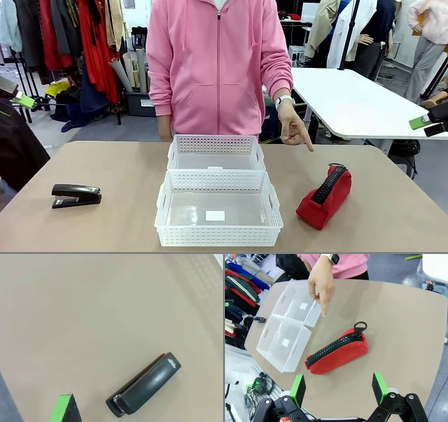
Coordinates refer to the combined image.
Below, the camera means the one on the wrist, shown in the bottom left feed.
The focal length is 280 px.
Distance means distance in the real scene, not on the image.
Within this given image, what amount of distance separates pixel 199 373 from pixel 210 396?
0.142ft

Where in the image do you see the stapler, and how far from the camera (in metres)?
(143, 383), 0.384 metres

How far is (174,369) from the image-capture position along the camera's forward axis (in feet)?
1.328

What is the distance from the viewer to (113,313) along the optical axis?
17.65 inches

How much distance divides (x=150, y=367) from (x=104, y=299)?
13.2cm

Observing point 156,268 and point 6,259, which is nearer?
point 6,259

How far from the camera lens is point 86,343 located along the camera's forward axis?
1.410 ft

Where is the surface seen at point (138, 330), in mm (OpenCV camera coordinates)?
(43, -12, 450)

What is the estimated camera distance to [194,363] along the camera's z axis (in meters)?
0.456

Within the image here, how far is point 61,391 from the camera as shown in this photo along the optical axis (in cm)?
40.7

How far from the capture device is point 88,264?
0.459 m

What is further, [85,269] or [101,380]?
[85,269]

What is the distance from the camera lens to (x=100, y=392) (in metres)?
0.417

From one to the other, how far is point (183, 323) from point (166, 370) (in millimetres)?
109

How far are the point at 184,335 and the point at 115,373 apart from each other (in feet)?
0.438

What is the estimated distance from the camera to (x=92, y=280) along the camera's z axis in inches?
17.87

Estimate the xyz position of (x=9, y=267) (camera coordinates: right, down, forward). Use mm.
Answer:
(-167, -111, 431)

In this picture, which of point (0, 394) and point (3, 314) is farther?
point (0, 394)
